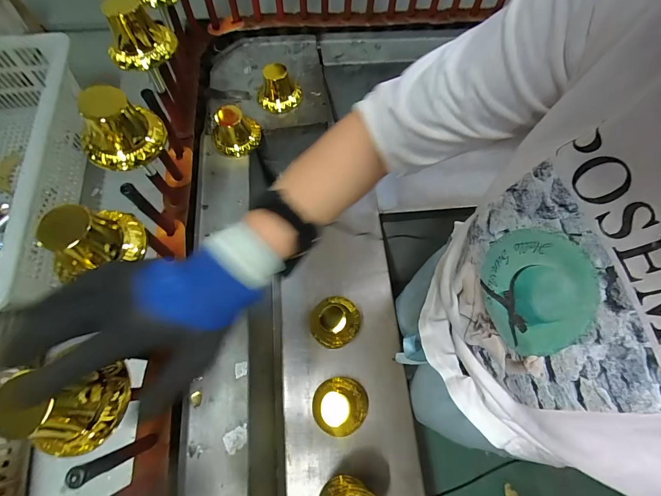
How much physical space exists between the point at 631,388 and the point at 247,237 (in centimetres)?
27.9

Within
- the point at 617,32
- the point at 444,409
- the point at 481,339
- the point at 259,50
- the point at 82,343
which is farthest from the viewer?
the point at 259,50

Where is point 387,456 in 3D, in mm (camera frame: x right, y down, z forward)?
(111, 404, 633)

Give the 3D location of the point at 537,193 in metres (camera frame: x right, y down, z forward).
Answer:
(0.144, -0.038, 0.226)

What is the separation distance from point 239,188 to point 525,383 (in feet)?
1.80

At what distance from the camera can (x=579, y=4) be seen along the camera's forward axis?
19.0 cm

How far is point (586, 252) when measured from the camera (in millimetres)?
212

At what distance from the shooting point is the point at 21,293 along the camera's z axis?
48.1 cm

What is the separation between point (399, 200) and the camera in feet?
2.71

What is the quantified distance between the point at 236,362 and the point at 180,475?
15.8cm

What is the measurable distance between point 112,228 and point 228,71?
1.875ft

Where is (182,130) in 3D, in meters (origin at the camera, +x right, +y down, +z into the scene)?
(-0.288, -0.228, 0.635)

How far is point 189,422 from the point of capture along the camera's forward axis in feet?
1.56

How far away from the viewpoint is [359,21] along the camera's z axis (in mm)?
837

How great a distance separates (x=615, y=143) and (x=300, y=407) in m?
0.64

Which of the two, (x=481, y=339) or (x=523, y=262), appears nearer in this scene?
(x=523, y=262)

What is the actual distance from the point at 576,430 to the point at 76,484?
0.42 metres

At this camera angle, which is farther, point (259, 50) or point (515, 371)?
point (259, 50)

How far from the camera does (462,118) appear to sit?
26.2 cm

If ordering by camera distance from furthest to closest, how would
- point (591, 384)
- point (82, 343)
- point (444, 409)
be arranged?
point (444, 409)
point (82, 343)
point (591, 384)

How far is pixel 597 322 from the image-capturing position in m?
0.20

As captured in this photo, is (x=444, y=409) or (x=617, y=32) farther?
(x=444, y=409)

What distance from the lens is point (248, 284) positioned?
285mm
